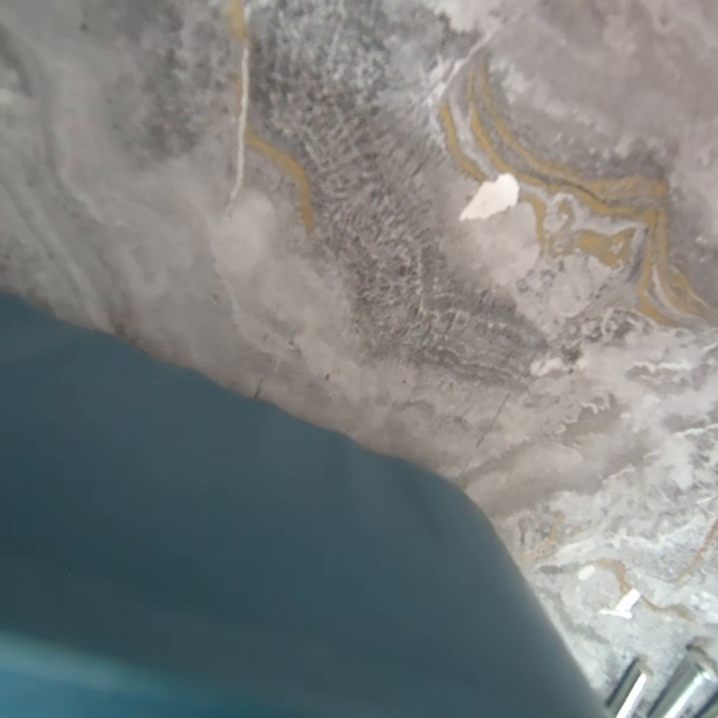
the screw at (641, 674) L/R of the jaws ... right
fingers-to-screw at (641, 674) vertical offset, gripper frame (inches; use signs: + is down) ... +2
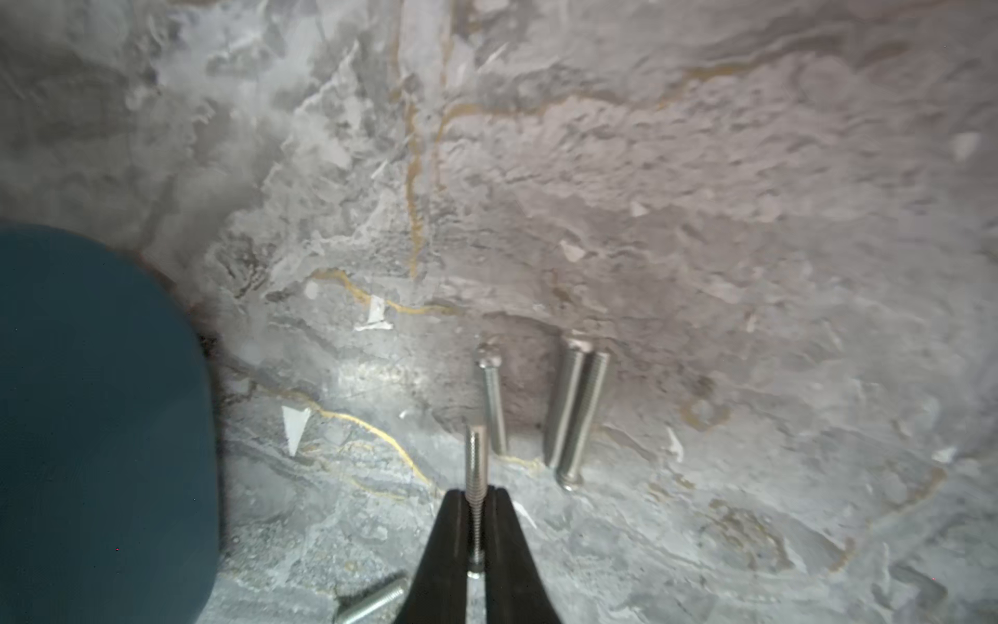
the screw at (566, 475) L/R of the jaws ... right
